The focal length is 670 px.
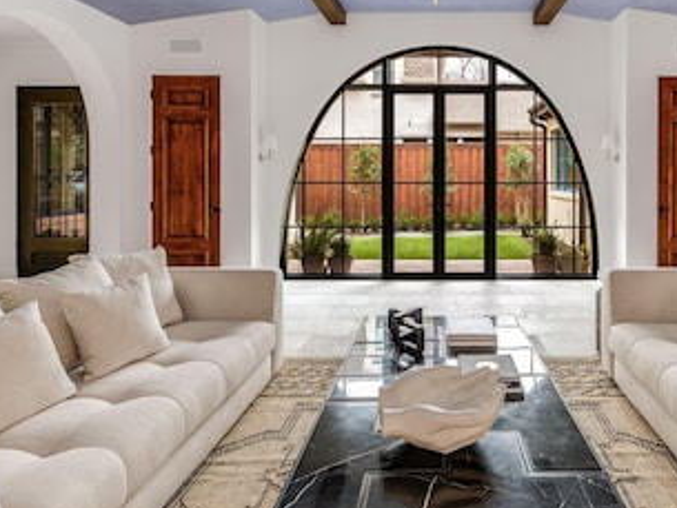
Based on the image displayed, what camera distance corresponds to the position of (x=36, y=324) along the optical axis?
2.81 metres

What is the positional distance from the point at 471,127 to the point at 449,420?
6.24 m

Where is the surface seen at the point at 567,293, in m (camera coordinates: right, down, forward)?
(2.42, 0.42, 6.88)

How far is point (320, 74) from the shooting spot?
22.7 ft

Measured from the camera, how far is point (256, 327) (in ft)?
12.9

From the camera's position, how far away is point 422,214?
26.2 ft

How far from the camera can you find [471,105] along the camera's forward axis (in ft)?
25.4

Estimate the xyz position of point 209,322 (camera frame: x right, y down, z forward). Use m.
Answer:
(-0.70, 0.37, 4.04)

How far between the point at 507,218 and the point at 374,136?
1.89 metres

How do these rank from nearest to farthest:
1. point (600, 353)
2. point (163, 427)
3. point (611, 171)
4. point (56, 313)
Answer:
1. point (163, 427)
2. point (56, 313)
3. point (600, 353)
4. point (611, 171)

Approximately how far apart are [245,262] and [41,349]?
3913 mm

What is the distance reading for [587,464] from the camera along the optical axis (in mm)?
1996

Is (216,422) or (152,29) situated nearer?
(216,422)

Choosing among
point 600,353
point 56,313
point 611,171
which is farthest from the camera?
point 611,171

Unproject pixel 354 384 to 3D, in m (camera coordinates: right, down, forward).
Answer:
(0.08, 0.52, 2.83)

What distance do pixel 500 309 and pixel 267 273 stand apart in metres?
2.85

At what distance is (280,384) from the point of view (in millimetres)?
4271

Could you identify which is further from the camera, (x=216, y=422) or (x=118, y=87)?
(x=118, y=87)

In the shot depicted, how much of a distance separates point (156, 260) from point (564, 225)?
17.2ft

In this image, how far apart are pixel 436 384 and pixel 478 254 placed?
5.76 m

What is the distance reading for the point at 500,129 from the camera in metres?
7.69

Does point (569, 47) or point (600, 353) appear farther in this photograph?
point (569, 47)

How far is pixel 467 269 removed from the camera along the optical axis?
804cm
